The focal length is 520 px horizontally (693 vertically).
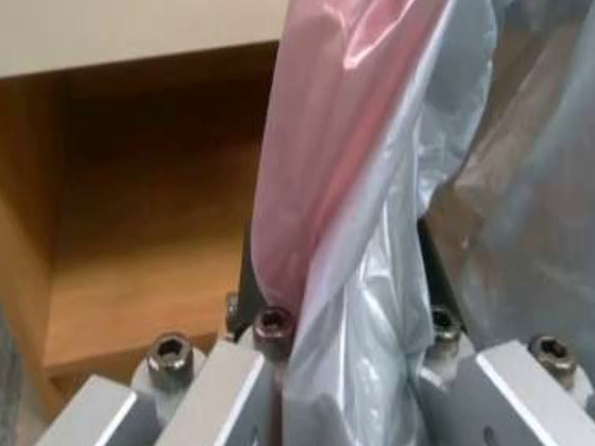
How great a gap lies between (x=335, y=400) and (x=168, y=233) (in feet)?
1.424

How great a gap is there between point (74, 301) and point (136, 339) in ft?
0.219

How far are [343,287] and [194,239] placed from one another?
42.1 centimetres

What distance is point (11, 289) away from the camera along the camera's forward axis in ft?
1.206

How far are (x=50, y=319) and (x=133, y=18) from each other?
9.96 inches

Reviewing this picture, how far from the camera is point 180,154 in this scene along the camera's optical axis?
57.2cm

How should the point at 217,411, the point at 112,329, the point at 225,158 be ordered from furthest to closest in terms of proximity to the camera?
the point at 225,158 → the point at 112,329 → the point at 217,411

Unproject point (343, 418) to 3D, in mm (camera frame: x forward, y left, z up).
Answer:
(94, -8, -26)

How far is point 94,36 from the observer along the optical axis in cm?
27.9

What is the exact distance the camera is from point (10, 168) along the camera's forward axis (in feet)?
1.231

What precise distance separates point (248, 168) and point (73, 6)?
310 mm

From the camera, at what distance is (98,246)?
0.493 meters

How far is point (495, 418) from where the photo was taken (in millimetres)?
85

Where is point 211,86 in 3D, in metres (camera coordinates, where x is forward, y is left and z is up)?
(0.649, 0.109, 0.129)

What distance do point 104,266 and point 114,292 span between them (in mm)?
28

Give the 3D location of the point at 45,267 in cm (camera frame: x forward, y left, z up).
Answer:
(44.7, 22.1, -2.9)

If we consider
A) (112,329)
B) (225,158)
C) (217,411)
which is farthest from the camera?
(225,158)

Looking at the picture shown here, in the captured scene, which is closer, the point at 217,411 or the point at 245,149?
the point at 217,411

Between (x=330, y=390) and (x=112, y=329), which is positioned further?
(x=112, y=329)

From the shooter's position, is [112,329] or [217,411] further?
[112,329]

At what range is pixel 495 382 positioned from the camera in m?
0.084

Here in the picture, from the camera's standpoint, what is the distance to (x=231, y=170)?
0.563 metres

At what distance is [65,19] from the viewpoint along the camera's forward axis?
0.884 feet
